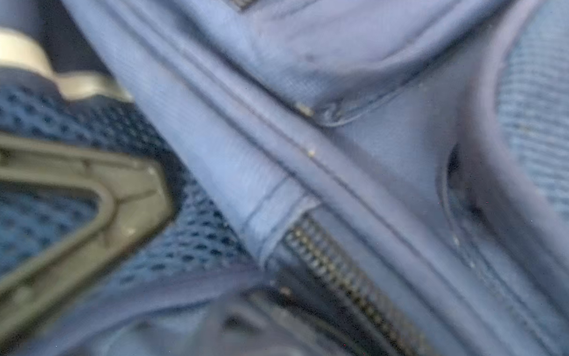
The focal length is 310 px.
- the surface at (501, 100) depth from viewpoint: 5.3 cm
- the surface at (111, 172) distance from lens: 7.3 cm
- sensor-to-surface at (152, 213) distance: 7.4 cm
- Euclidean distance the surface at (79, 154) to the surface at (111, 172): 0.7 cm
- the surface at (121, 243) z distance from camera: 7.0 cm
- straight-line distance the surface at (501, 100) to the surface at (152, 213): 7.5 cm
